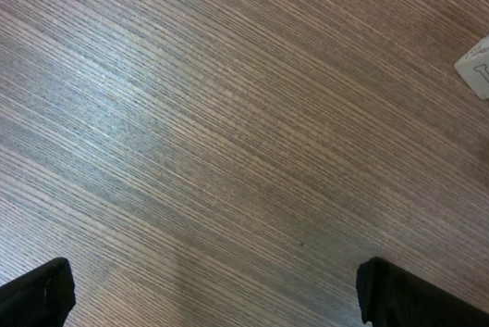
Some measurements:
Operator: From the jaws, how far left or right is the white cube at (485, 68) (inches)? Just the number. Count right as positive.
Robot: +6
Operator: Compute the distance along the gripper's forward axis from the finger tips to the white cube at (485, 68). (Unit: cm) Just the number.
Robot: 11
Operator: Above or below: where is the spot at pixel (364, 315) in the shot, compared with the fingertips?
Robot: below
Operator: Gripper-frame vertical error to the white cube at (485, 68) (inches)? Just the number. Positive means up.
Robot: +2
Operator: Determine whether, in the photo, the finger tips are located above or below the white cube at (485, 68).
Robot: below
